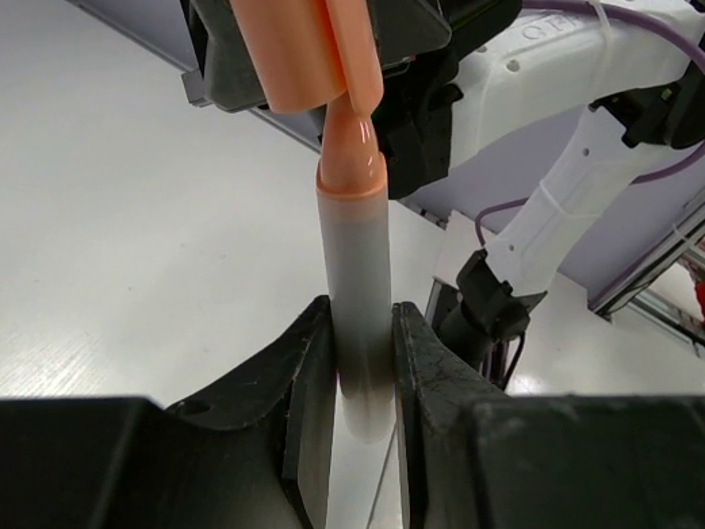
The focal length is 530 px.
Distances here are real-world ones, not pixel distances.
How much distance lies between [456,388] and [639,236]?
820 mm

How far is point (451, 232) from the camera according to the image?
0.82 meters

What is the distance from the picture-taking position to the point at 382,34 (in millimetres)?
129

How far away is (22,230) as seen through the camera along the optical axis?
0.49 meters

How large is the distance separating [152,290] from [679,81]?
47.1cm

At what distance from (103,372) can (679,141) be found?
1.582 ft

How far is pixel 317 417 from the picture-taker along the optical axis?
7.0cm

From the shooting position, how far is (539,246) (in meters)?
0.49

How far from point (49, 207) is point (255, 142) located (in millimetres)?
301

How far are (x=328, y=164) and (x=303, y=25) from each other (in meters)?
0.03

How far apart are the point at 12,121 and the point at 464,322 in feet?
1.75

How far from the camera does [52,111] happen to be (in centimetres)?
61.6

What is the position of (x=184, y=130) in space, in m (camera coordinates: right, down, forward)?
(-0.218, -0.175, 0.701)

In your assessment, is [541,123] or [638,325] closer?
[541,123]

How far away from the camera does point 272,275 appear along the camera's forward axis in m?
0.59

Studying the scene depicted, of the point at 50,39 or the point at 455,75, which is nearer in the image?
the point at 455,75

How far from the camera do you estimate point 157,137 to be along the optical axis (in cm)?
66.7

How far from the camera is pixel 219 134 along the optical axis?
73.0cm

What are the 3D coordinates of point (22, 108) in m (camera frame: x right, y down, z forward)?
(-0.363, -0.172, 0.598)

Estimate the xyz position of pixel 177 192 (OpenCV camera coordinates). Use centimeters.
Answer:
(-19.9, -8.2, 61.7)

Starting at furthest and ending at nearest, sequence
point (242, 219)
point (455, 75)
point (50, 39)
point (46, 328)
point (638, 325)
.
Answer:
point (638, 325)
point (50, 39)
point (242, 219)
point (46, 328)
point (455, 75)

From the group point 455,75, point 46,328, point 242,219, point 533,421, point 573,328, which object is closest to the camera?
point 533,421
